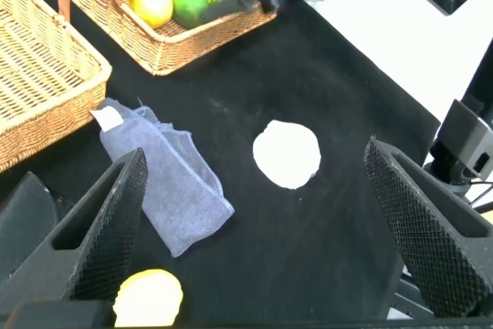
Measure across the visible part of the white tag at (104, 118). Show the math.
Real size ≈ 2.6 cm
Edge pixels: (97, 123), (116, 111)
Size in pixels = √((116 − 97)² + (123 − 111)²) = 22 px
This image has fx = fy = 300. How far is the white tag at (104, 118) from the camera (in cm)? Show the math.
Depth = focal length × real size ÷ size in pixels = 300 × 2.6 ÷ 22 = 35.5 cm
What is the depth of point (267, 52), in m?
0.598
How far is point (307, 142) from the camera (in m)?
0.447
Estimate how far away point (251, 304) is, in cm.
33.3
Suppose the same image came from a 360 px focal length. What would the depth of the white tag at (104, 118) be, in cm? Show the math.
Depth = focal length × real size ÷ size in pixels = 360 × 2.6 ÷ 22 = 42.5 cm
